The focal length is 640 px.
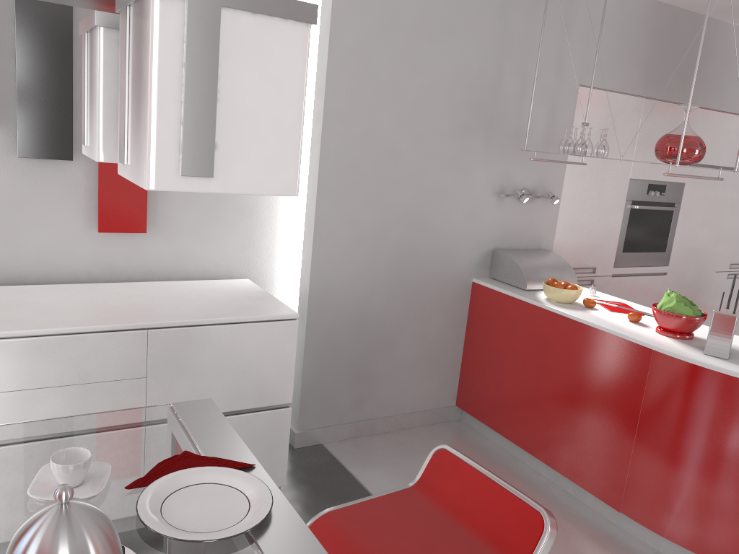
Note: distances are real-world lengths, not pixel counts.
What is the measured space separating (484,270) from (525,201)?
0.46 m

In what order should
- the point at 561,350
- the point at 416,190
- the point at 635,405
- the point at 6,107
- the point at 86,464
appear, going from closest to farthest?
the point at 86,464 → the point at 6,107 → the point at 635,405 → the point at 561,350 → the point at 416,190

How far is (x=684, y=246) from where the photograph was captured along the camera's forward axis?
465 cm

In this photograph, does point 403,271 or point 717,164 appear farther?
point 717,164

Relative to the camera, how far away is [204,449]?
1.24m

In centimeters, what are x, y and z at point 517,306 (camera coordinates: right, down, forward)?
(78, 15, 339)

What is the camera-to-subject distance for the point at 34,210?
2.67 metres

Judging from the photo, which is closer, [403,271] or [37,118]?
[37,118]

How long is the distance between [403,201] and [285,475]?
147cm

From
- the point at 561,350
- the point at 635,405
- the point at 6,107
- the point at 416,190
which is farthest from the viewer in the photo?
the point at 416,190

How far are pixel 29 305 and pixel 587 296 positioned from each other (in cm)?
271

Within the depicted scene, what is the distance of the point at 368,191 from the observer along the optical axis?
321cm

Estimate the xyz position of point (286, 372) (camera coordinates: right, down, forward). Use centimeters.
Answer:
(-34, 40, 267)

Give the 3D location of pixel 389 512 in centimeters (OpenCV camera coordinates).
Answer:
(5, 57, 154)

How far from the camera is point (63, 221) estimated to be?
2.73m

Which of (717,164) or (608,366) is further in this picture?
(717,164)

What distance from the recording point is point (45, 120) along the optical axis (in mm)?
2558

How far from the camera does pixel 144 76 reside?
37 centimetres

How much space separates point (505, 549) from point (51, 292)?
2037 mm

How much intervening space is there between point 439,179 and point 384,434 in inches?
56.8

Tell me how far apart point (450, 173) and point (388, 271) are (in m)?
0.63

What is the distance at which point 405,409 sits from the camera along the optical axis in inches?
145

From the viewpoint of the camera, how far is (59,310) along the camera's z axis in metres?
2.37
